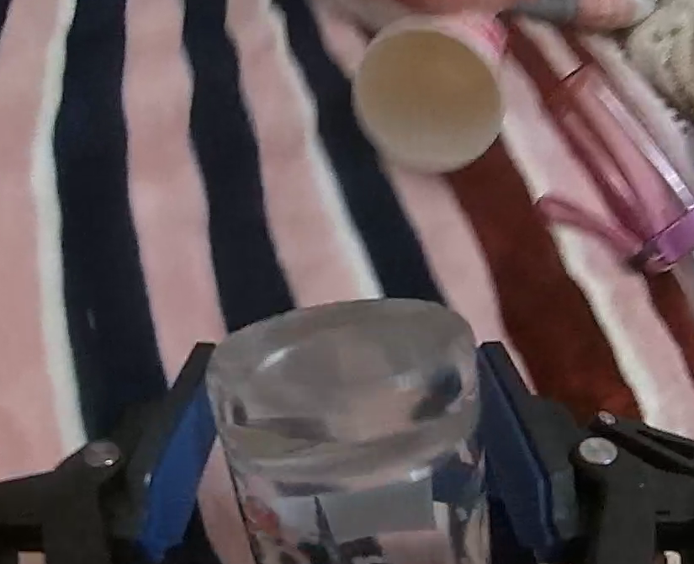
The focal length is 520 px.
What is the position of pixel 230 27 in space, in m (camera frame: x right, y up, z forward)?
(-0.072, 0.154, 0.283)

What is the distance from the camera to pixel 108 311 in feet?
0.590

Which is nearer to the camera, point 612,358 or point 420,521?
point 420,521

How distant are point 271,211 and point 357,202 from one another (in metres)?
0.047

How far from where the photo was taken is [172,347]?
18.6 cm

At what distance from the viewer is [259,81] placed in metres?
0.270

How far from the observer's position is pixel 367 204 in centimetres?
25.8

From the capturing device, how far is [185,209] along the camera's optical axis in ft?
0.703

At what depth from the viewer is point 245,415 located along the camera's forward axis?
99 mm

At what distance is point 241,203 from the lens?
0.230 m

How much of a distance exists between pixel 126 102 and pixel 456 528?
22.6 cm

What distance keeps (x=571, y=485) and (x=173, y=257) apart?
0.171 meters

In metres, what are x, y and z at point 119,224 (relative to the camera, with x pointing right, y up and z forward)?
(-0.093, 0.022, 0.196)

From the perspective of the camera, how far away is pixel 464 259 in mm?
266

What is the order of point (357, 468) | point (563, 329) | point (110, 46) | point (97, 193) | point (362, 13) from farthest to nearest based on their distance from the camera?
point (362, 13), point (563, 329), point (110, 46), point (97, 193), point (357, 468)

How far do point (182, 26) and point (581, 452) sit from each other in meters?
0.290

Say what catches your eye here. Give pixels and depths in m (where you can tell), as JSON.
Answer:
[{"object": "paper cup", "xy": [430, 97], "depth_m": 0.257}, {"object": "blanket", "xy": [13, 151], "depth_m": 0.184}, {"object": "clear glass cup", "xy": [351, 430]}]

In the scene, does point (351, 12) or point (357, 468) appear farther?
point (351, 12)
